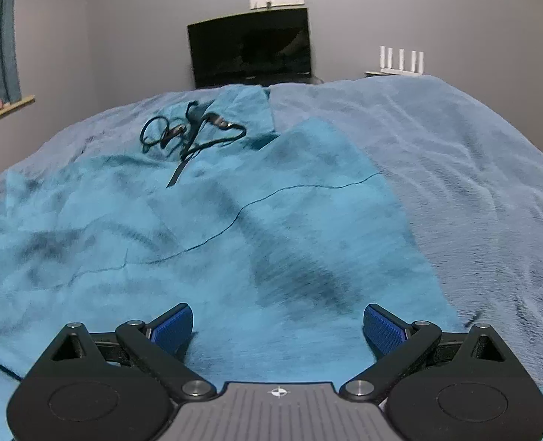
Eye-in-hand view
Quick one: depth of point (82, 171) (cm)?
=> 34.1 centimeters
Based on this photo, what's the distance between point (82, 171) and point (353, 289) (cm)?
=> 39.5 centimeters
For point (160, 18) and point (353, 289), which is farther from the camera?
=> Point (160, 18)
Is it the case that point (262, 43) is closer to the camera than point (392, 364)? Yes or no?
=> No
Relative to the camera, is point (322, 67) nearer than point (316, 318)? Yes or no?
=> No
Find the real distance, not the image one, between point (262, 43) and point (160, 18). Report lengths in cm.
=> 91.1 centimeters
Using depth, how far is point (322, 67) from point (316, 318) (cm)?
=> 163.2 centimeters
